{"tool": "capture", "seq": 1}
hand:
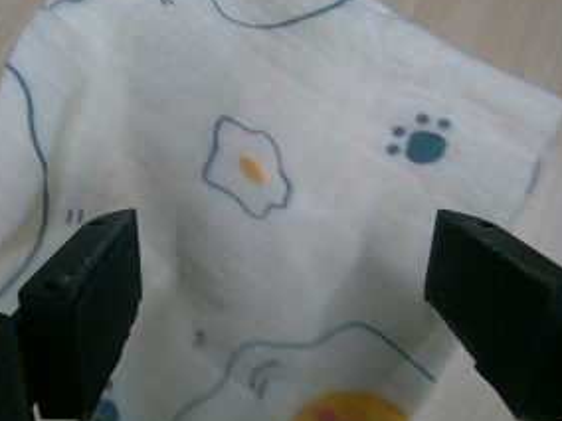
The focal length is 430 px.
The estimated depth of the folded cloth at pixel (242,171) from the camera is 12.9 centimetres.
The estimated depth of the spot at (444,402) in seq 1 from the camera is 12.2 centimetres.
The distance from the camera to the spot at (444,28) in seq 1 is 15.0 centimetres.
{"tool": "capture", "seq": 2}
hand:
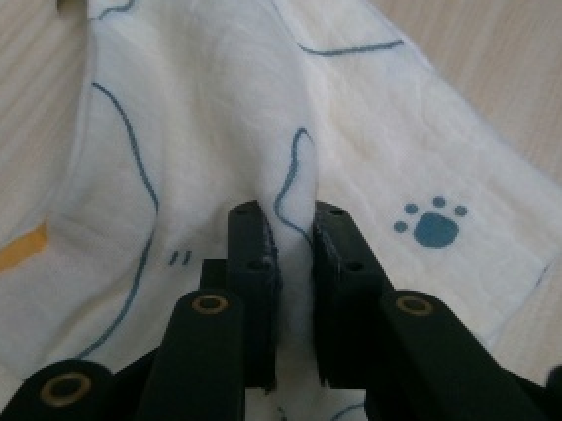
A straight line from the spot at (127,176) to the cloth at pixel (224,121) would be 2.5 centimetres long.
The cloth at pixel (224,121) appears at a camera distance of 9.8 centimetres.
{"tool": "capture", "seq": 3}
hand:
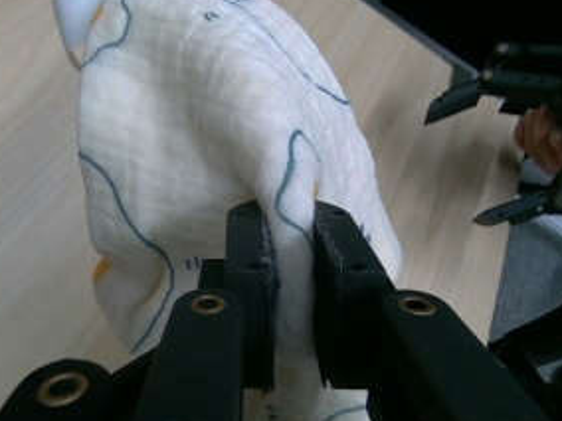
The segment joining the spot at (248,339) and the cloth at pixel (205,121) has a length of 5.0 centimetres.
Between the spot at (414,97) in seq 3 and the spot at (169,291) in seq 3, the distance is 33.6 centimetres.
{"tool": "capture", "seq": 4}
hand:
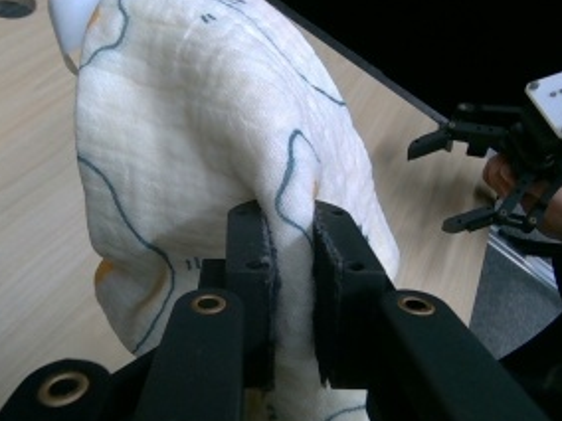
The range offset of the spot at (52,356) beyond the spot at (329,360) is 16.8 centimetres.
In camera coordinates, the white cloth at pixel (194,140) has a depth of 10.1 centimetres.
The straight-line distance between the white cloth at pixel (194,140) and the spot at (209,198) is 1.4 centimetres.
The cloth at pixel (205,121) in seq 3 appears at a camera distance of 9.7 centimetres.
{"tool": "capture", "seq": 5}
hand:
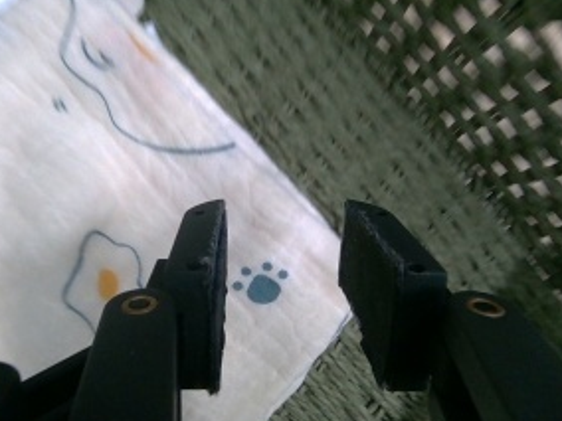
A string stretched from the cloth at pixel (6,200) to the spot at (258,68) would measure 10.3 centimetres.
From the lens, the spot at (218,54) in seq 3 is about 9.7 centimetres away.
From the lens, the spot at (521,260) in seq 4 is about 147.2 centimetres away.
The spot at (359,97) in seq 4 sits 51.3 centimetres from the camera.
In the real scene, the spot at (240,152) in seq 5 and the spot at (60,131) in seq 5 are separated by 6.3 centimetres, point to point.
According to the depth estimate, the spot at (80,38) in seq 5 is 14.7 centimetres from the camera.
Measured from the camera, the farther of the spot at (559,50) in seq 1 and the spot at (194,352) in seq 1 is the spot at (559,50) in seq 1.
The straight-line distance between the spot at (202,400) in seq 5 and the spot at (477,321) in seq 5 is 11.2 centimetres.
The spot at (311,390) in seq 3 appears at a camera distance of 8.9 centimetres.
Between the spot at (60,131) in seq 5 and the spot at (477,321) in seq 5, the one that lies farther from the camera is the spot at (60,131) in seq 5.
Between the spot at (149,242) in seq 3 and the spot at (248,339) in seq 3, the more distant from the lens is the spot at (149,242) in seq 3.
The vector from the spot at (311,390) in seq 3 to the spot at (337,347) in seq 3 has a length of 1.7 centimetres.
